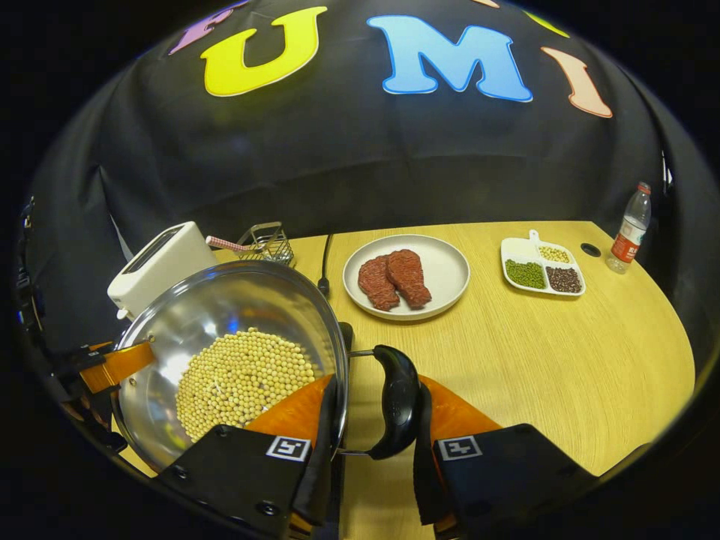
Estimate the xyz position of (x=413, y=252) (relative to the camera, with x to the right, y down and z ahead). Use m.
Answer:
(0.097, -0.037, 0.428)

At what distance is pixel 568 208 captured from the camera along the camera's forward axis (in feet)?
1.546

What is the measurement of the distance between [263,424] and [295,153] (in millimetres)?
557

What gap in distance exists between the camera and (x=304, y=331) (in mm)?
212

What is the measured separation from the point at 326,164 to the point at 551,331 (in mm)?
562

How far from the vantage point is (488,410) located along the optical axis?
19.5 centimetres

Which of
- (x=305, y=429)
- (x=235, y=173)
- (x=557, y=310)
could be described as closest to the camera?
(x=305, y=429)

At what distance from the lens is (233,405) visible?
169mm

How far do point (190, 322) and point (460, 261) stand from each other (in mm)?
419

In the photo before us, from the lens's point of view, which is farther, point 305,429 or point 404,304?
point 404,304

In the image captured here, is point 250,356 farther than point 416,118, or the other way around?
point 416,118

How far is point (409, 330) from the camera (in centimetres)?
31.9

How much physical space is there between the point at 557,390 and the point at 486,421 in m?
0.233

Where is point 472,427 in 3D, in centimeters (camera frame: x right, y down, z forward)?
(4.5, 7.4, 7.1)

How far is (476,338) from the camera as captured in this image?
11.12 inches

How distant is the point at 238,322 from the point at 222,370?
68mm

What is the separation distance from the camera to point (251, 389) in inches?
7.21

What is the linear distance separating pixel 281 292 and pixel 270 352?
69 millimetres

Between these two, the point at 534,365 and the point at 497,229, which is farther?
the point at 497,229

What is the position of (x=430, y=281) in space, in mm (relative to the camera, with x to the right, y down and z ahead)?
(116, 22, 385)

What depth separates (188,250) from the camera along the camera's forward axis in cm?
35.0

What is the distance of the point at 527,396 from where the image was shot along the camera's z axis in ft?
0.631

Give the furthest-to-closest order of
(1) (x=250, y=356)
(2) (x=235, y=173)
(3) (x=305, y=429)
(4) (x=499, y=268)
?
(2) (x=235, y=173) → (4) (x=499, y=268) → (1) (x=250, y=356) → (3) (x=305, y=429)
